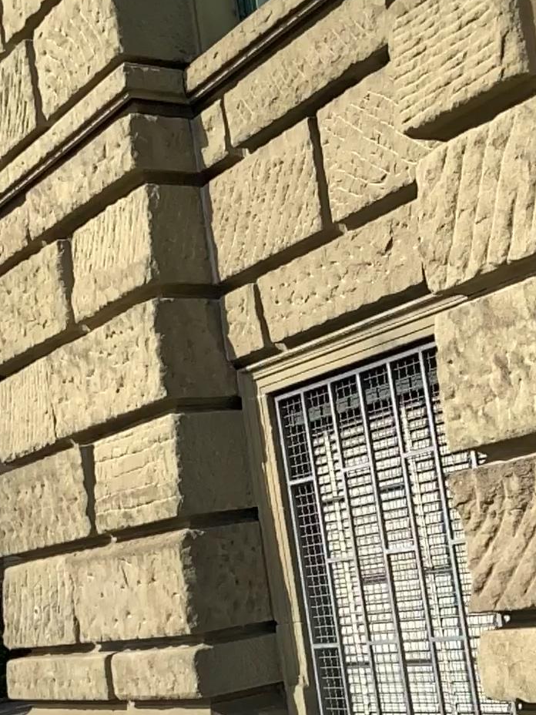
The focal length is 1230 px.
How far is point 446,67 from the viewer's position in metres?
3.85

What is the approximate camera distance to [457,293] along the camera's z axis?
3.78 m

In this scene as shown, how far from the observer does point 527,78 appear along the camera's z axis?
3.61 meters

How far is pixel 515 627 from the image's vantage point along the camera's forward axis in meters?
3.57

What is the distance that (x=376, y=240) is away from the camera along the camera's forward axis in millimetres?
4695

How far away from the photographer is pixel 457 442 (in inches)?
147
